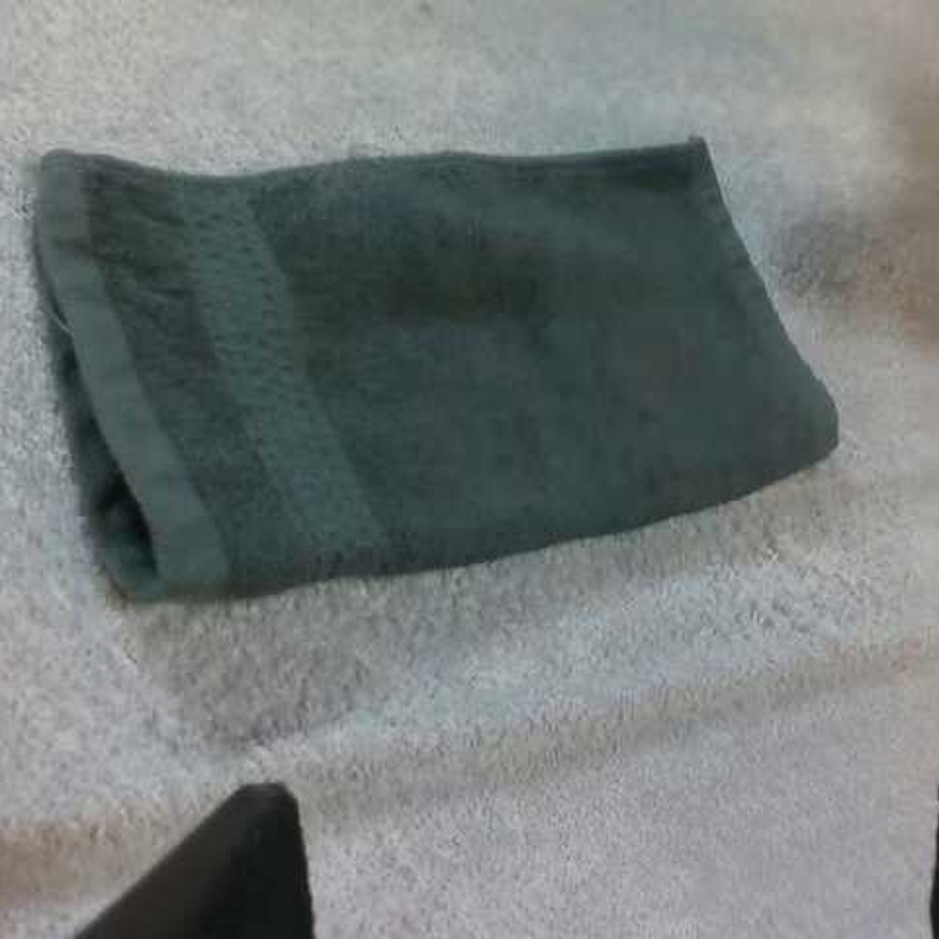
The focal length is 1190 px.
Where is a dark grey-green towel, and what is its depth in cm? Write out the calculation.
Location: (398, 362)
Edge pixels: (428, 154), (446, 565)
Size in the image = sqrt((446 - 428)**2 + (565 - 154)**2) = 411 px
True size ~ 13.7 cm
Distance from the camera = focal length * true size / size in the image = 1190 * 13.7 / 411 = 39.7 cm
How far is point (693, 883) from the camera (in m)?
0.386
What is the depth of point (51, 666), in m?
0.293
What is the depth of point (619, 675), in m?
0.390
